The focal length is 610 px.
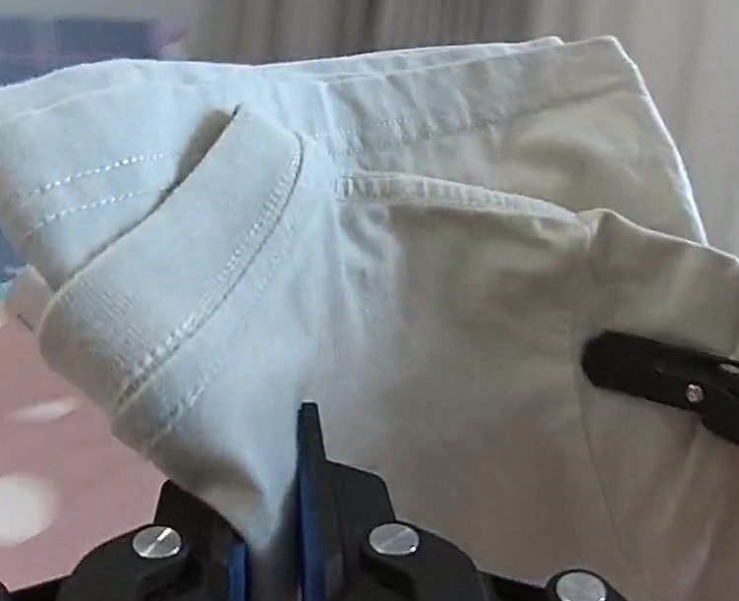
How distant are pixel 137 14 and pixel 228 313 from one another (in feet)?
4.95

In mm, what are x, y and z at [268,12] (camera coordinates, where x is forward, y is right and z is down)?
(1406, -239, -732)

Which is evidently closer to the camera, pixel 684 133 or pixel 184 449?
pixel 184 449

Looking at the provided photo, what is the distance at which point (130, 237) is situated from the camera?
0.292 ft

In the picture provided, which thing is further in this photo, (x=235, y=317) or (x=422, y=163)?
(x=422, y=163)

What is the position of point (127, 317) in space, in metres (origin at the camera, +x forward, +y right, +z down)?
(0.084, -0.035, 0.003)

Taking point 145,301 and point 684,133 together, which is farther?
point 684,133

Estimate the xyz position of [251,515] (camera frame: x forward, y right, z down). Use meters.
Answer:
(0.088, -0.017, 0.033)

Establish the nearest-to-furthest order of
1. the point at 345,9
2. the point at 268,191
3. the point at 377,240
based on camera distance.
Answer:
the point at 268,191
the point at 377,240
the point at 345,9

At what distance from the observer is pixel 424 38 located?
1.18 meters

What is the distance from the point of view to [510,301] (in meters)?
0.16

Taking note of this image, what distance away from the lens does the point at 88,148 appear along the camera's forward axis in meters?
0.09

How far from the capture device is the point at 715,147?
0.94 meters

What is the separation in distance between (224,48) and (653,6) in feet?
3.64

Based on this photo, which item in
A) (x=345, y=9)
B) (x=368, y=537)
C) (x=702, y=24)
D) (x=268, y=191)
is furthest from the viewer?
(x=345, y=9)

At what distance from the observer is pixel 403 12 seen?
119.0 centimetres

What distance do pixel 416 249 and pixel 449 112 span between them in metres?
0.04

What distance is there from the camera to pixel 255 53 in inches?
57.61

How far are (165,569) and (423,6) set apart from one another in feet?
4.17

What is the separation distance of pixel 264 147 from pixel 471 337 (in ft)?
0.25

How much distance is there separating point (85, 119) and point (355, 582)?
83 millimetres

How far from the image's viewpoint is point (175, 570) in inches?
2.88

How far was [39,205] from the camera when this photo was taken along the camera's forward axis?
0.08 meters
